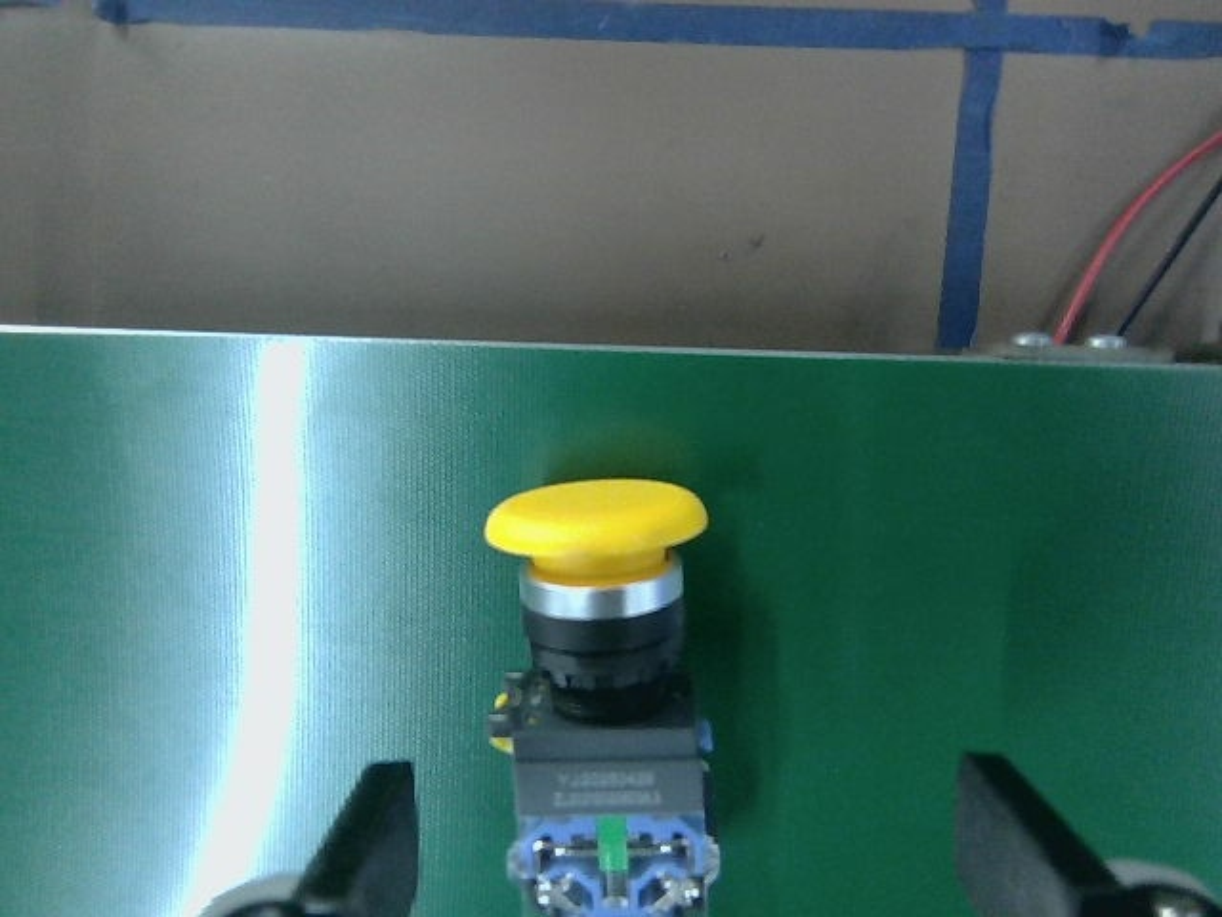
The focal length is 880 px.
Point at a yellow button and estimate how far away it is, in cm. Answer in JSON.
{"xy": [587, 533], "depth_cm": 15.2}
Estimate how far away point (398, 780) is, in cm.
13.7
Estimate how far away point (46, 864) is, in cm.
19.1
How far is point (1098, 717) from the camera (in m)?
0.17
